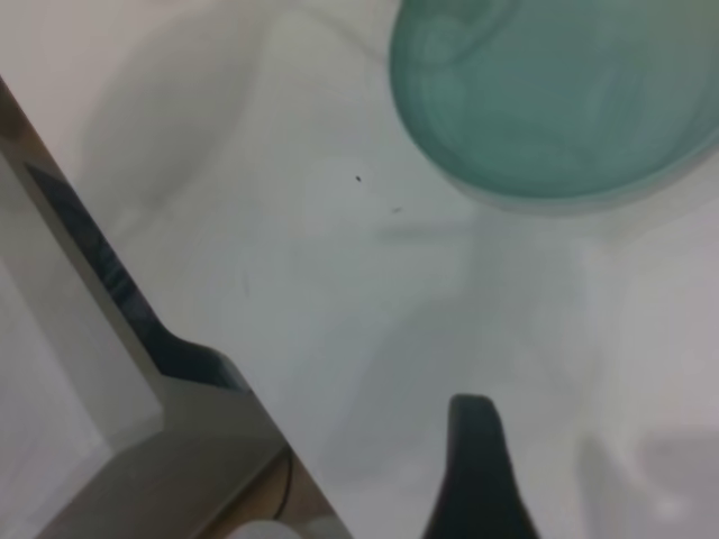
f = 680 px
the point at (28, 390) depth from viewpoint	92.2cm
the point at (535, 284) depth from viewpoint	35.4cm
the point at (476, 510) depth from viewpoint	8.8cm
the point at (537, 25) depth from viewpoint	38.3cm
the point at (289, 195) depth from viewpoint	43.3cm
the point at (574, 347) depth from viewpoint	33.9cm
